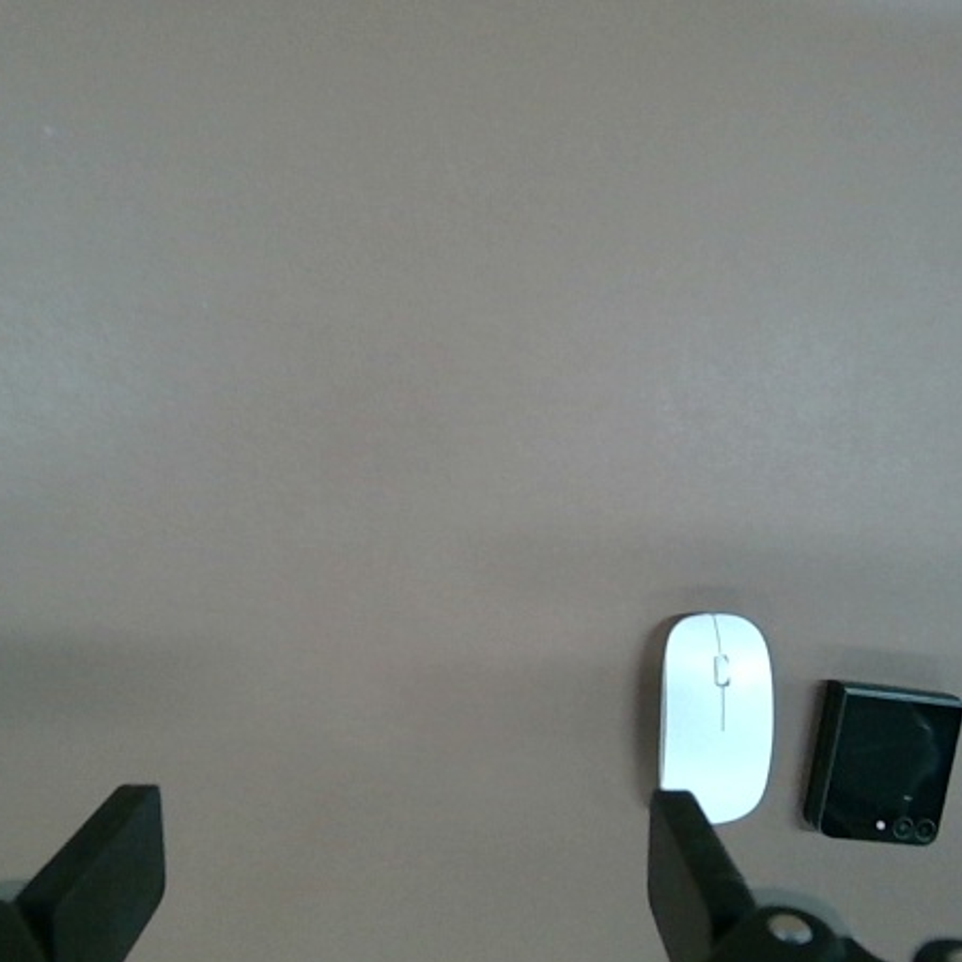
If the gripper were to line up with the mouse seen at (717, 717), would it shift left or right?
right
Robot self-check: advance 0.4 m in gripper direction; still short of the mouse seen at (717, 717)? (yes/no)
no
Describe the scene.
A plain, greyish-brown surface fills most of the view and is largely empty. A white computer mouse and a dark folded phone lie side by side at the lower right. Two black gripper fingers reach in from the bottom edge.
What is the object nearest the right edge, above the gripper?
It looks like a black folded flip phone with its cameras facing up.
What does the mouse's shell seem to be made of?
Smooth white plastic.
